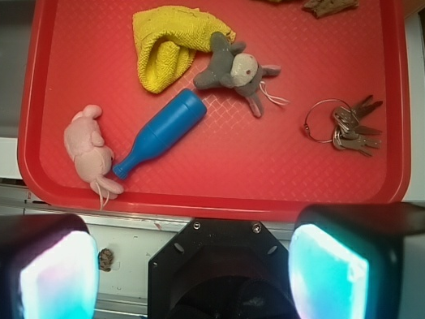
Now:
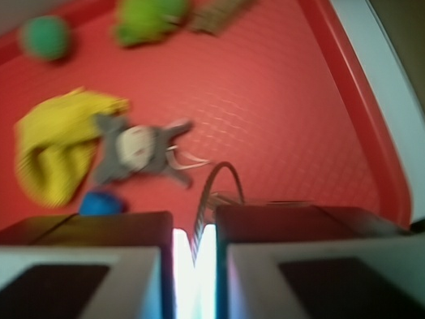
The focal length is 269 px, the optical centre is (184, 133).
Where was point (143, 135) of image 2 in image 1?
[254, 62]
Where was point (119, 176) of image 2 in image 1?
[221, 84]
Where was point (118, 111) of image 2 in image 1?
[229, 38]
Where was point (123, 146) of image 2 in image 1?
[239, 63]
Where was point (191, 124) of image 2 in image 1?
[280, 72]
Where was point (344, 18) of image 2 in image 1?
[406, 49]
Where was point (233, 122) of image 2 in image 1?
[307, 85]
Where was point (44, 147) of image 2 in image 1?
[168, 39]
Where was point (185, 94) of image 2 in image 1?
[280, 50]
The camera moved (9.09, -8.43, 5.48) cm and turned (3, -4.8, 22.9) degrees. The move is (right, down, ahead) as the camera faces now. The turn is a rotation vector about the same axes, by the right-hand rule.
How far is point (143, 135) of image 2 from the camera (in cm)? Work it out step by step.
Same point in image 1: (254, 62)
Lens distortion: small
With the camera's turn undone = (254, 62) rotated by (-3, 4.8, -22.9) degrees = (246, 49)
Shift in x = 246 - 143 = 103 px
Pixels from centre = 246 - 184 = 62 px
Depth = (focal length · move right - pixels from centre · move ahead) / shift = (269 · 9.09 - 62 · 5.48) / 103 = (2445.21 - 339.76) / 103 = 2105.45 / 103 = 20.4 cm
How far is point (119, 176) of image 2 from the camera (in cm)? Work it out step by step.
Same point in image 1: (221, 84)
Lens distortion: small
With the camera's turn undone = (221, 84) rotated by (-3, 4.8, -22.9) degrees = (224, 83)
Shift in x = 224 - 119 = 105 px
Pixels from centre = 224 - 184 = 40 px
Depth = (focal length · move right - pixels from centre · move ahead) / shift = (269 · 9.09 - 40 · 5.48) / 105 = (2445.21 - 219.2) / 105 = 2226.01 / 105 = 21.2 cm
